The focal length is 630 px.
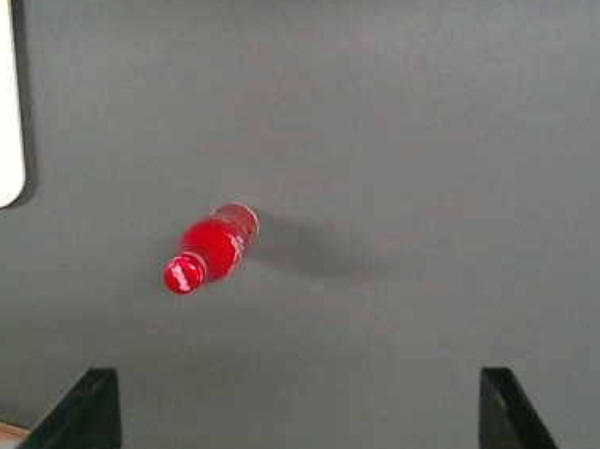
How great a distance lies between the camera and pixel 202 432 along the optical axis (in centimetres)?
69.1

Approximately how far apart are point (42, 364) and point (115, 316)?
9.6 cm

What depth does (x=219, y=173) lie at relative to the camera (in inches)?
24.68

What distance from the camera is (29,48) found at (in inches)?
24.61

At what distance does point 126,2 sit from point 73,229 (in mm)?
233

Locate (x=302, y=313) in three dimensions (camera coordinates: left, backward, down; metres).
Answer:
(-0.003, -0.646, 0.089)

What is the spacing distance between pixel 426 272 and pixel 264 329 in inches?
6.83

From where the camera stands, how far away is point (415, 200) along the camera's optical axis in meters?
0.611

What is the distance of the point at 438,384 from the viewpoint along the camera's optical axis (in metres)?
0.650

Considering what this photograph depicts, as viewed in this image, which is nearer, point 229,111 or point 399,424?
point 229,111

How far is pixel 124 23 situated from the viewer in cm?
60.8

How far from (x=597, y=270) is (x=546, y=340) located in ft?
0.281

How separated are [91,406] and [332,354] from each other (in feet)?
1.754

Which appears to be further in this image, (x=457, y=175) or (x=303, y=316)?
(x=303, y=316)

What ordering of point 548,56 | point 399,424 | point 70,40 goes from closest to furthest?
point 548,56 → point 70,40 → point 399,424

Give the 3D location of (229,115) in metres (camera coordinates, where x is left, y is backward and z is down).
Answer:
(0.069, -0.614, -0.107)

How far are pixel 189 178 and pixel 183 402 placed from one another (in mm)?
236

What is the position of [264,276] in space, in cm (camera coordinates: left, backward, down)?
(3.5, -64.3, 5.2)

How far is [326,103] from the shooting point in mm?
602

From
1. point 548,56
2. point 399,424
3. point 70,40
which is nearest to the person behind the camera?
point 548,56

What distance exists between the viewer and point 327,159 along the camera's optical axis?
2.007 ft

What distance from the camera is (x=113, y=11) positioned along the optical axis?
608 millimetres

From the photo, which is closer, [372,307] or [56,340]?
[372,307]
